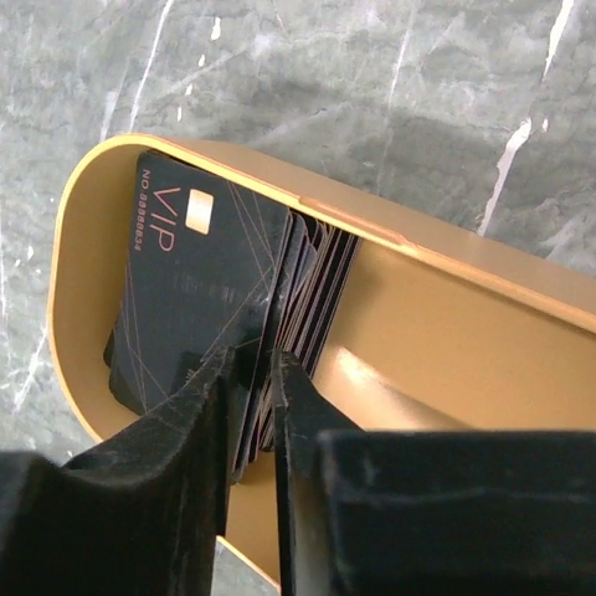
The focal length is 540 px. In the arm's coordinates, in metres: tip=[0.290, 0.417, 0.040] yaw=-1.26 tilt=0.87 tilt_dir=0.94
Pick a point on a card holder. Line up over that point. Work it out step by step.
Card holder: at (482, 332)
Going straight down, the gripper lands at: (316, 337)
Offset right in the image ≈ 0.053 m
Offset up in the image ≈ 0.011 m
Image right, in the arm's axes = (cos(yaw), sin(yaw)) = (cos(-1.26), sin(-1.26)) = (0.306, -0.952)
Image up, in the arm's axes = (-sin(yaw), cos(yaw)) = (0.952, 0.306)
Move = offset right * image right + offset up * image up = 0.053 * (0.306, -0.952) + 0.011 * (0.952, 0.306) = (0.027, -0.047) m
Target = tip + move = (0.290, 0.417) + (0.027, -0.047) = (0.317, 0.370) m
Length of the move = sqrt(0.027^2 + (-0.047)^2) = 0.054 m
Lined up before moving (within 0.02 m)? 0.054 >= 0.02, so no
